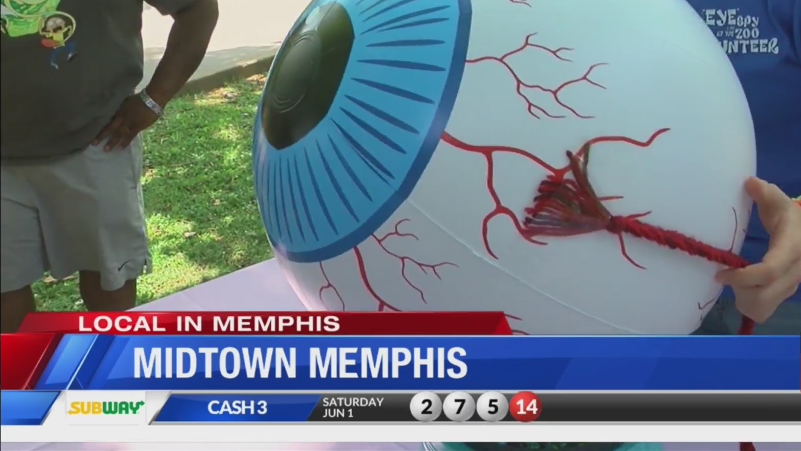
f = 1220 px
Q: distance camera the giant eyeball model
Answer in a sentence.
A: In this image, the depth of the giant eyeball model is roughly 1.19 meters.
